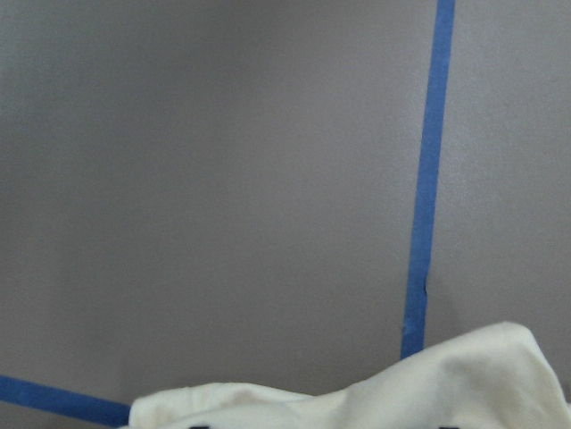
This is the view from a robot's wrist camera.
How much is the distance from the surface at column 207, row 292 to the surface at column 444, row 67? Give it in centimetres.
17.3 cm.
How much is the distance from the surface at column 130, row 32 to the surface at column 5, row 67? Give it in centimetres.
7.0 cm.
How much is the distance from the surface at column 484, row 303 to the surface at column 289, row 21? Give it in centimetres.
17.9 cm.
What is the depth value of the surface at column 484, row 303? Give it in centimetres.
19.2 cm.
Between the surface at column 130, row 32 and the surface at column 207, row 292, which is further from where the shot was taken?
The surface at column 130, row 32.
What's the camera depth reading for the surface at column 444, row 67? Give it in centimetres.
22.5 cm.
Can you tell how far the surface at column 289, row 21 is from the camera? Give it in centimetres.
23.2 cm.
